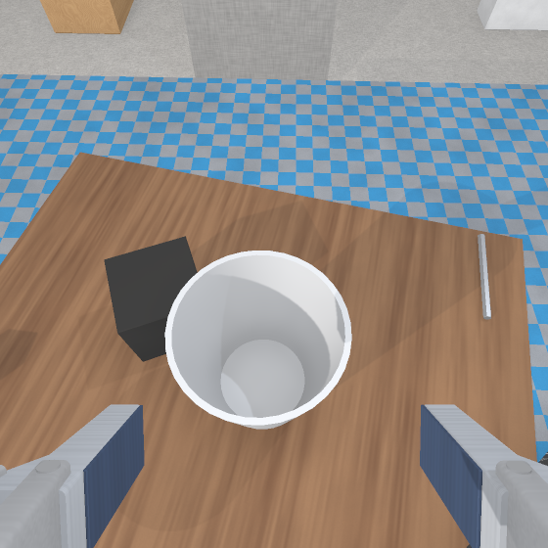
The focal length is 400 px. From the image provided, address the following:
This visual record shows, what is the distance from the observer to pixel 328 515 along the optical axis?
228 mm

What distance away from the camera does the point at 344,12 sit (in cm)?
184.6

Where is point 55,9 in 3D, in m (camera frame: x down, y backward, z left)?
(-1.099, -1.668, 0.908)

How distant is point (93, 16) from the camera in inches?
66.43

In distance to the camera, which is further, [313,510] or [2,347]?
[2,347]

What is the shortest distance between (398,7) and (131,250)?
2.092 meters

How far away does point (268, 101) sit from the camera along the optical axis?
16.21 inches

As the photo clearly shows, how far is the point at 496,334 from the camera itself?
283mm

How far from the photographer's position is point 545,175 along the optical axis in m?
0.360

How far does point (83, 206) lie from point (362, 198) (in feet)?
0.780

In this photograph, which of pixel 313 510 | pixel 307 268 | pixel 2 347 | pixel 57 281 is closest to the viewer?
pixel 307 268

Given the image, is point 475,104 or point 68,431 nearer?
point 68,431

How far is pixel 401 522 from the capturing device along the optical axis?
0.226 meters

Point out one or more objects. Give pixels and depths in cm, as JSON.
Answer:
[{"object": "cup", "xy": [258, 338], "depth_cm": 27.5}, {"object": "cube", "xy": [148, 293], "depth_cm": 24.0}]

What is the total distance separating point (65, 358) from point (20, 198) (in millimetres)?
162

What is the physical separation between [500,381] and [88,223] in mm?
330

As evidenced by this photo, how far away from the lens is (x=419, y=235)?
32.6 centimetres

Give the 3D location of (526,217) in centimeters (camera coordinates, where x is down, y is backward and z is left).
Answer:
(-4.7, -33.6, -21.2)
